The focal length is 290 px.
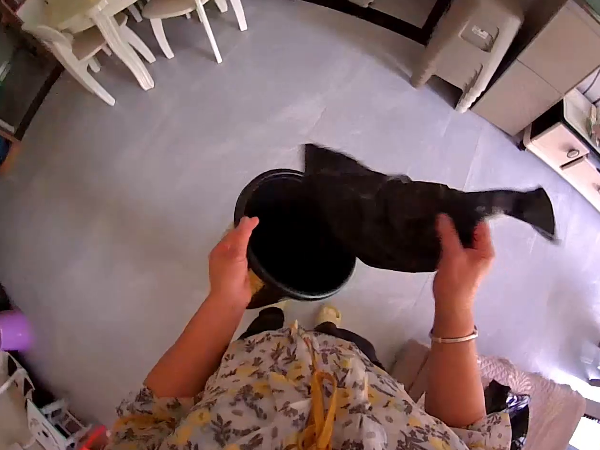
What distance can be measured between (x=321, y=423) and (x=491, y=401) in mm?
986

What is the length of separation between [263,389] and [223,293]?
0.510 feet

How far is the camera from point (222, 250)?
0.40 m

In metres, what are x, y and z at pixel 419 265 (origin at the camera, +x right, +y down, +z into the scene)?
(0.163, 0.056, 0.377)

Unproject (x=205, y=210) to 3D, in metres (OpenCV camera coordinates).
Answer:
(-0.440, -0.068, 1.322)

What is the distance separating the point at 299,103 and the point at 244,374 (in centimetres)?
142.3

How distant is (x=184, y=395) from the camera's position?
0.929ft

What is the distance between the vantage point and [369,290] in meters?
1.39

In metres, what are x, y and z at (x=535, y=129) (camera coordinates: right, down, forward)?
(1.265, -0.540, 1.147)

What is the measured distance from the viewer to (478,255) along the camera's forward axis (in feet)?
0.93

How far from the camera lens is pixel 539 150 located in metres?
1.22

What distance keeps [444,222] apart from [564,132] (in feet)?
4.94

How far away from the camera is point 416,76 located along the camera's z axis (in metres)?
1.34

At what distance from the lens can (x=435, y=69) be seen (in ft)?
3.90

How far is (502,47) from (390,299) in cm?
130.5

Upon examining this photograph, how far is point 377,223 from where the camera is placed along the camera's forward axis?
1.256 feet

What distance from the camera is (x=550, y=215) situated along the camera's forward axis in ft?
0.82

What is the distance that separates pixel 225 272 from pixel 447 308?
27.8 cm
